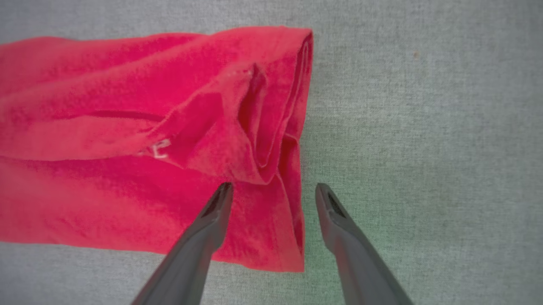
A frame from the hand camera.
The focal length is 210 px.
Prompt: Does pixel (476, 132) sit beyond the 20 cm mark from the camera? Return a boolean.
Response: False

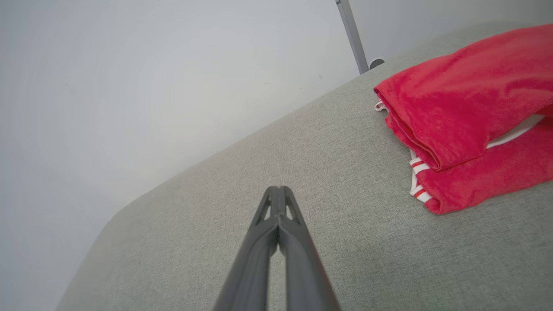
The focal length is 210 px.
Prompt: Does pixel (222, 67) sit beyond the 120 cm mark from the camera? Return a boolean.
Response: False

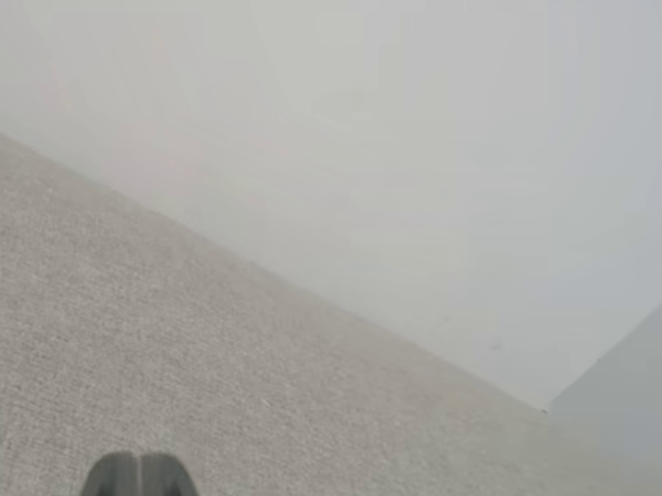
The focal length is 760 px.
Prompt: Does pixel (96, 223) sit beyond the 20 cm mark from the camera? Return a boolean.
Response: True

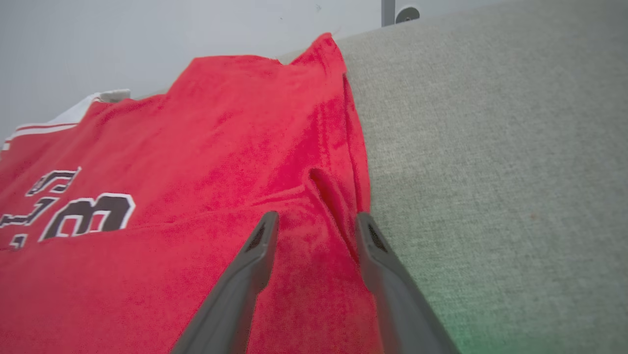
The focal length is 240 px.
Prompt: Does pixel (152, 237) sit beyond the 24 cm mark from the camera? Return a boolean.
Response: False

